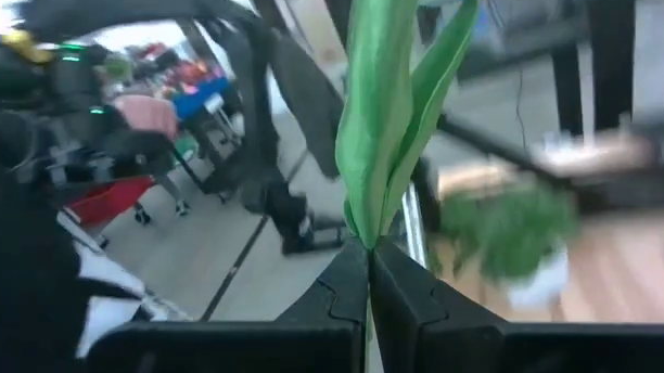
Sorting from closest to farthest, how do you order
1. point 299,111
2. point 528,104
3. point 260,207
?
1. point 260,207
2. point 299,111
3. point 528,104

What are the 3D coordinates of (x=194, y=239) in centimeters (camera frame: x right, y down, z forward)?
(-110.2, 42.3, 282.7)

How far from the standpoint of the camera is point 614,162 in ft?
1.647

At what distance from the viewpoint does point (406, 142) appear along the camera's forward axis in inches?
4.27

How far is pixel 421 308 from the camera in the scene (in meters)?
0.063

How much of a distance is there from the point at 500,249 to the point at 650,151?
33.7 centimetres

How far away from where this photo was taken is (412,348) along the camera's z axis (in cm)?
6.4

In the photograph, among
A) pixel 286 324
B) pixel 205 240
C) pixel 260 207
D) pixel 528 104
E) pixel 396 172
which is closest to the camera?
pixel 286 324

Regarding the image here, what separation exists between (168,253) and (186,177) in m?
1.213

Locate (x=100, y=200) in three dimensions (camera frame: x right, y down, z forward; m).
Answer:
(-1.867, 0.109, 2.825)

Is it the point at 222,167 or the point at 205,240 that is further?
the point at 222,167

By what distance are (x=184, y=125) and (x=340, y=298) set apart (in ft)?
9.572

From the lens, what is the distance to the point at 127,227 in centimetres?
368.7

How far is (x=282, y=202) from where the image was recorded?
600mm

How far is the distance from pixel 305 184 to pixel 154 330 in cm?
277.8

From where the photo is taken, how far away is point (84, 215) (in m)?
2.874

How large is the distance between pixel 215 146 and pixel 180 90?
617 millimetres

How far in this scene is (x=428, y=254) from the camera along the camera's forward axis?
471mm

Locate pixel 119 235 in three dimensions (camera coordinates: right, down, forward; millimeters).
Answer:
(-2163, 504, 3575)

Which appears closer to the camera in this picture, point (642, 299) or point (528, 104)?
point (642, 299)

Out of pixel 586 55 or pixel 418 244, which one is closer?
pixel 418 244

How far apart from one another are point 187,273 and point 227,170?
0.969 m

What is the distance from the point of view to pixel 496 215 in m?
0.347
